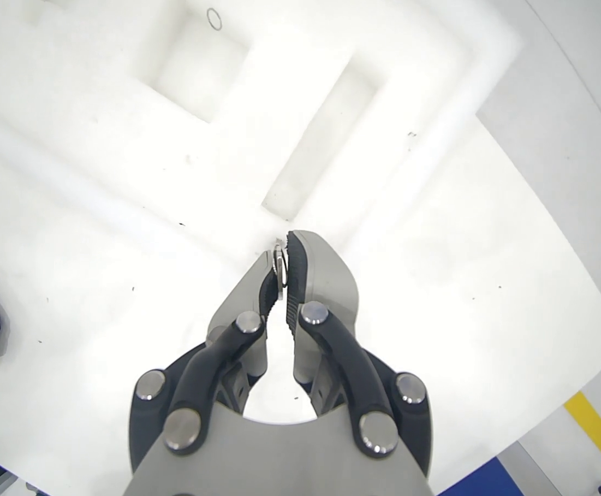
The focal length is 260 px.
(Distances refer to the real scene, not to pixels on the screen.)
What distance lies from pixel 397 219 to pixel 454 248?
0.178 ft

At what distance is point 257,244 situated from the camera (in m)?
0.164

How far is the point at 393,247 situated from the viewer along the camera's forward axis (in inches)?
8.07

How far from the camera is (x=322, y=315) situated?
8.5 cm

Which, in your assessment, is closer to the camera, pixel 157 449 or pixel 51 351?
pixel 157 449

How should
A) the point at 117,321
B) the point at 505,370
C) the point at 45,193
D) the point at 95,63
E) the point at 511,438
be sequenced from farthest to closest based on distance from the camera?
the point at 511,438
the point at 505,370
the point at 117,321
the point at 45,193
the point at 95,63

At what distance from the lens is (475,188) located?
19.4 centimetres

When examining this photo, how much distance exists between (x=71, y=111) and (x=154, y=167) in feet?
0.191

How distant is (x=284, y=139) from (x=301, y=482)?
5.82 inches

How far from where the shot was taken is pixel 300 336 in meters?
0.087

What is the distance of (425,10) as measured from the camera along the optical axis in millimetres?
130

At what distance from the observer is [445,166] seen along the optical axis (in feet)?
0.618

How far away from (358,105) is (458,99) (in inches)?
2.21

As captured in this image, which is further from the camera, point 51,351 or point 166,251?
point 51,351

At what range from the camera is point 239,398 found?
0.271ft

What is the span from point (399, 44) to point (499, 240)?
16.4 cm

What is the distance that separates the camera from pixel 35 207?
181 millimetres

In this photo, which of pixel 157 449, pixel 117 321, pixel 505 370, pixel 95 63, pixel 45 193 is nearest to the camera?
pixel 157 449

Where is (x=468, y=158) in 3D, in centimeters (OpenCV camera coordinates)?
(12.1, -6.5, 18.7)

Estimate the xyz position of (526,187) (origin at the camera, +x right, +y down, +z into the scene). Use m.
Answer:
(0.173, -0.046, 0.195)

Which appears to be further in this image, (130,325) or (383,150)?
(130,325)

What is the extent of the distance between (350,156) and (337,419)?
13.3cm

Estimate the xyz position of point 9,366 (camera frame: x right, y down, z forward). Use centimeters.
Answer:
(-28.5, 11.6, 22.1)
